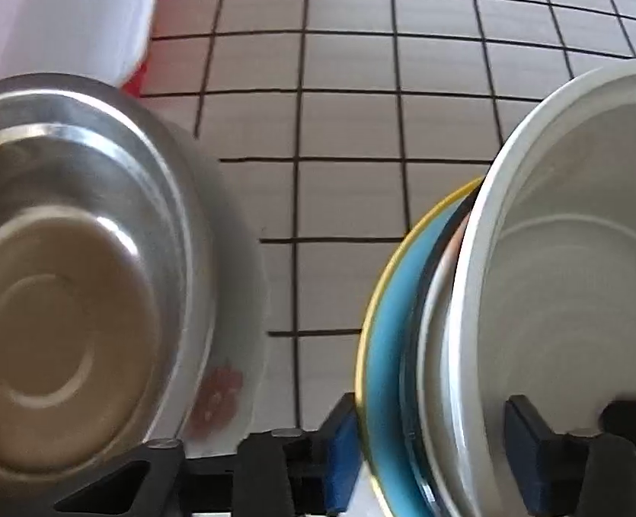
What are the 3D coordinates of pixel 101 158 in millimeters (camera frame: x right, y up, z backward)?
(-84, 37, -207)

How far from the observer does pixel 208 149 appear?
10.05 inches

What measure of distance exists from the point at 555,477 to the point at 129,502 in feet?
0.247

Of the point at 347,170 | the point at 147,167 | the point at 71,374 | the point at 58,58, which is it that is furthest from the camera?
the point at 58,58

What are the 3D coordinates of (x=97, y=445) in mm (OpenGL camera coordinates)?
(-87, -69, -200)

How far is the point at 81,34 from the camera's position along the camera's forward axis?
28.4 centimetres

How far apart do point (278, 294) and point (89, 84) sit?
0.359 ft

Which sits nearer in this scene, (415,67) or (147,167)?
(147,167)

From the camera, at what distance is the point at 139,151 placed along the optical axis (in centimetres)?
19.0

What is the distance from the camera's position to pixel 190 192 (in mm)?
178

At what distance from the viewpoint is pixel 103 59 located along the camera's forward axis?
0.278m

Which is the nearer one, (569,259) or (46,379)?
(569,259)

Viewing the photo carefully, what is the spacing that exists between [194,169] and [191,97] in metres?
0.093

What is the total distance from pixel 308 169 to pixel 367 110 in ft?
0.141

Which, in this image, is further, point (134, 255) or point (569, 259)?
point (134, 255)

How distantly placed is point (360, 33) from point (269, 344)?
167 mm

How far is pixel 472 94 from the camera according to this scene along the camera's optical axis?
0.886 feet

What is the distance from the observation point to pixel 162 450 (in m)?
0.094

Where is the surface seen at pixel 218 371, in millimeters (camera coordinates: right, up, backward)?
(-32, -34, -176)

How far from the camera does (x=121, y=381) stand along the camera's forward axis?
209 mm

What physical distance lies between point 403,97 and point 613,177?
0.144 m

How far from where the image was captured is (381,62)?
27.6 cm

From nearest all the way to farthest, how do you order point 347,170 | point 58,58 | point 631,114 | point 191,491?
point 191,491
point 631,114
point 347,170
point 58,58
